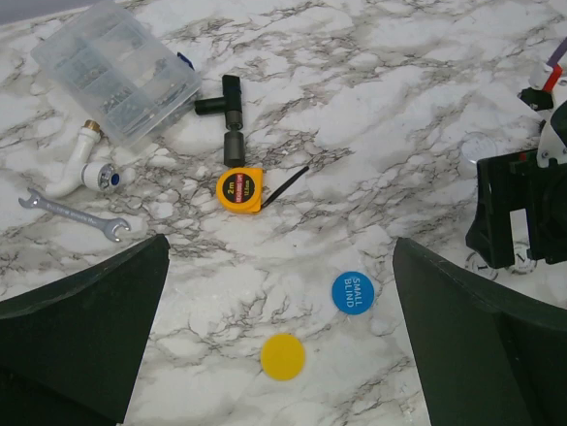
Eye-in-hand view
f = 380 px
For alignment with the white pipe fitting, what lateral step should the arm take (inches)? Answer in JSON. Positive means right.
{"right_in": -9.1}
Looking at this photo, what's the depth of the wrench (inches)? Answer in JSON.
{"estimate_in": 18.6}
Does the yellow disc lie closer than 5 inches to the tips of the claw? Answer in JSON.
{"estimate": false}
How far to the side of the end effector does the wrench lie (inches)? Answer in JSON. Count right as positive.
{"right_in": -9.0}
